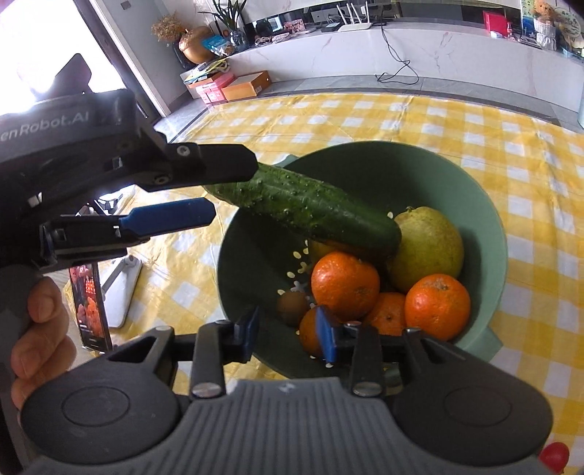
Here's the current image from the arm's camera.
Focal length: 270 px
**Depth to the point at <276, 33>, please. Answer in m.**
I'd say 1.615 m.

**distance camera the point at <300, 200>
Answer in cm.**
The camera is 17.1 cm from the point at <300, 200>.

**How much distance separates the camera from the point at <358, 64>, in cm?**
It's roughly 135.2 cm from the lens.

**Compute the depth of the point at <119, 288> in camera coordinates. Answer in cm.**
33.8 cm from the camera.

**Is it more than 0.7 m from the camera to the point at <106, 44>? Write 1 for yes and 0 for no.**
1

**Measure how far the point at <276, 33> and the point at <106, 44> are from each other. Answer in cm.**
157.2 cm or so.

